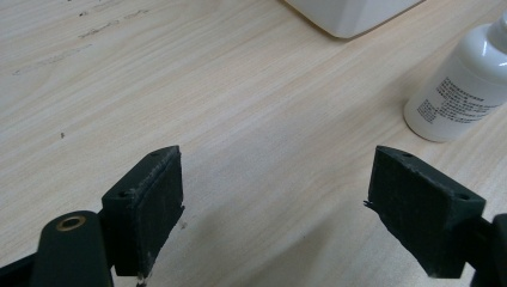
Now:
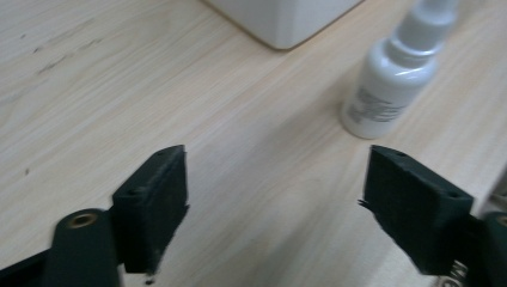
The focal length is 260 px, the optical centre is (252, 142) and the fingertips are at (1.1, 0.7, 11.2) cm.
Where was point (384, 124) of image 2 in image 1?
[463, 126]
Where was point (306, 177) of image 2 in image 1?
[364, 175]
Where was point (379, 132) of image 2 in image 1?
[453, 134]
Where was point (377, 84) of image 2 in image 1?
[472, 76]
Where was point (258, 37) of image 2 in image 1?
[315, 23]
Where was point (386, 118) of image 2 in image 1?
[469, 119]
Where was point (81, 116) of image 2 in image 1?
[123, 84]
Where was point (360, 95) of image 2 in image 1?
[443, 88]
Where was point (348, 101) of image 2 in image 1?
[418, 97]
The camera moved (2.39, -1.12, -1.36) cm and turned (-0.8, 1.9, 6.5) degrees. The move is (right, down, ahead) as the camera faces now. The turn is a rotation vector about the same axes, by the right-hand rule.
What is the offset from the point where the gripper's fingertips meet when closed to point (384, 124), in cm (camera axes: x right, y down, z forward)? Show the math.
Match in image 1: (463, 126)
Lens distortion: small
Corrected for the turn = (463, 126) rotated by (0.8, -1.9, -6.5) degrees = (446, 100)
Shift in x = 446 - 384 = 62 px
Pixels from centre = 446 - 252 = 194 px
Depth = (focal length * move right - pixels from centre * move ahead) / shift = (260 * 2.39 - 194 * (-1.36)) / 62 = (621.4 - (-263.84)) / 62 = 885.24 / 62 = 14.3 cm
Right of the camera = (x - centre x) * depth / focal length = (384 - 252) * 14.3 / 260 = 7.3 cm
Down from the camera = (y - centre y) * depth / focal length = (124 - 142) * 14.3 / 260 = -1.0 cm
Offset = (right, down, depth) - fingertips = (7.3, -1.0, 14.3) - (1.1, 0.7, 11.2) = (6.2, -1.7, 3.1) cm
Between the fingers? no
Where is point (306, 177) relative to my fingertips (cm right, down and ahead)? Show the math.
Match in image 1: (364, 175)
Lens distortion: small
Corrected for the turn = (364, 175) rotated by (0.8, -1.9, -6.5) degrees = (357, 159)
Shift in x = 357 - 306 = 51 px
Pixels from centre = 357 - 252 = 105 px
Depth = (focal length * move right - pixels from centre * move ahead) / shift = (260 * 2.39 - 105 * (-1.36)) / 51 = (621.4 - (-142.8)) / 51 = 764.2 / 51 = 15.0 cm
Right of the camera = (x - centre x) * depth / focal length = (306 - 252) * 15.0 / 260 = 3.1 cm
Down from the camera = (y - centre y) * depth / focal length = (177 - 142) * 15.0 / 260 = 2.0 cm
Offset = (right, down, depth) - fingertips = (3.1, 2.0, 15.0) - (1.1, 0.7, 11.2) = (2.0, 1.3, 3.8) cm
Between the fingers? no
